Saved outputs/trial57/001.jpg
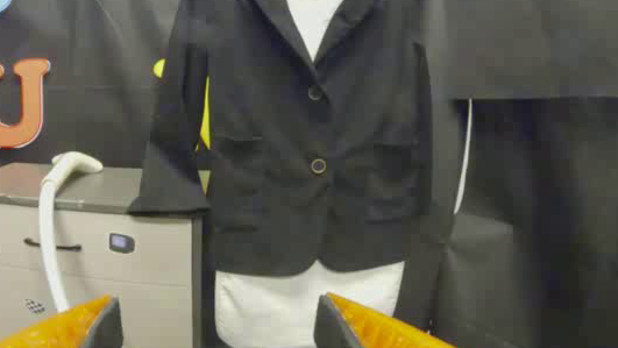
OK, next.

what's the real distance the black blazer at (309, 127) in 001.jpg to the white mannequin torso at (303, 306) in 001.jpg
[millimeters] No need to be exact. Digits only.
310

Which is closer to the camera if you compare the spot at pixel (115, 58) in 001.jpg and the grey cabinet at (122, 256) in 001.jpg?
grey cabinet at (122, 256) in 001.jpg

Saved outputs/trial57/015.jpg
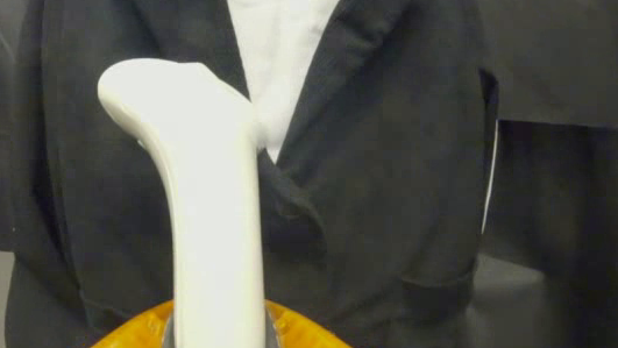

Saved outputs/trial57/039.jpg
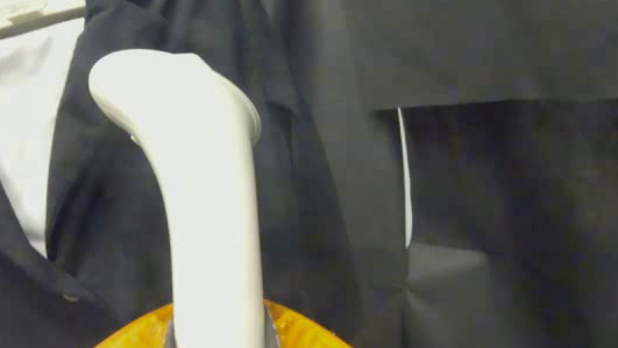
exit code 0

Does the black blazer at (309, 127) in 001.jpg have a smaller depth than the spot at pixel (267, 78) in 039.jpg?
No.

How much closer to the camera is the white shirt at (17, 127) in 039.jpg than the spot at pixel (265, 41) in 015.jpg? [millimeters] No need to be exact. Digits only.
59

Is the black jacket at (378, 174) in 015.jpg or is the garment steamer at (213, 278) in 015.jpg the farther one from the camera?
black jacket

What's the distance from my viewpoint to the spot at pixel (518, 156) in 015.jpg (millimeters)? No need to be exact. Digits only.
763

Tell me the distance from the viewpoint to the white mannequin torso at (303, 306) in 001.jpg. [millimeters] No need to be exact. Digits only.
543

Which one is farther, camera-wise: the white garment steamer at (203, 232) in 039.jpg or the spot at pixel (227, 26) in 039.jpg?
spot at pixel (227, 26) in 039.jpg

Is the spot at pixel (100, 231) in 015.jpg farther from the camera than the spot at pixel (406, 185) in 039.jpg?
No.

